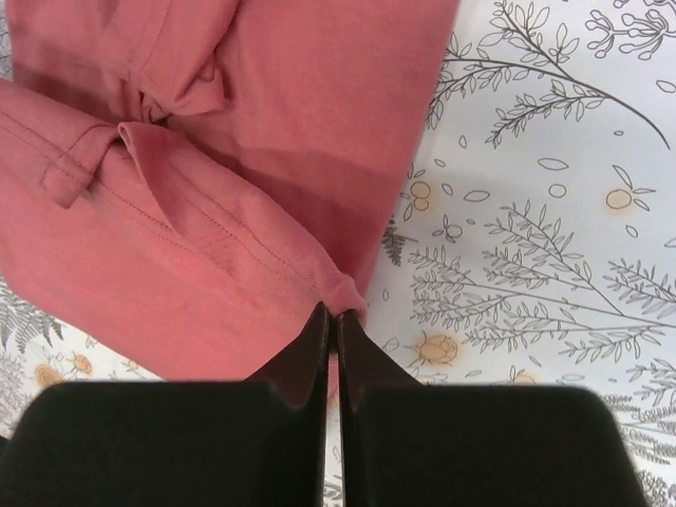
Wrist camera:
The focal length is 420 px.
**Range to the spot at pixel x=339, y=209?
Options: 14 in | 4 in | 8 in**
8 in

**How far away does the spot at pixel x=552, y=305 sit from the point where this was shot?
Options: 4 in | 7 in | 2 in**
7 in

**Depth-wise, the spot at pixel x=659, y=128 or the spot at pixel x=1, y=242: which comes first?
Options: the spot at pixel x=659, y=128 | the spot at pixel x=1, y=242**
the spot at pixel x=659, y=128

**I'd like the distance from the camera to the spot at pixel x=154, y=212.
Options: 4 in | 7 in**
7 in

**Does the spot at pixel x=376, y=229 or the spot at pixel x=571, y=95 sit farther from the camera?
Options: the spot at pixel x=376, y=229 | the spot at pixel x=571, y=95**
the spot at pixel x=376, y=229

